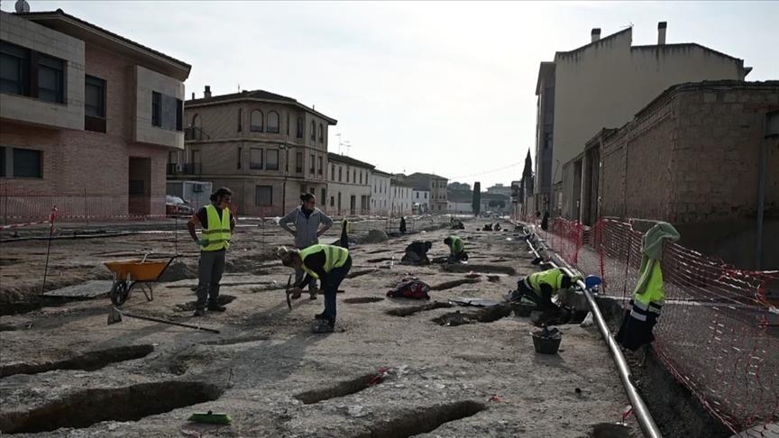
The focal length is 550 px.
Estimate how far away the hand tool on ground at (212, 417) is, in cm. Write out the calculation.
Endpoints: (188, 418), (231, 420)
Actual size ≈ 33.0 cm
Size in the image = √((231 - 188)² + (420 - 418)²) = 43 px
Depth = focal length × actual size / size in the image = 550 × 33.0 / 43 = 422.1 cm
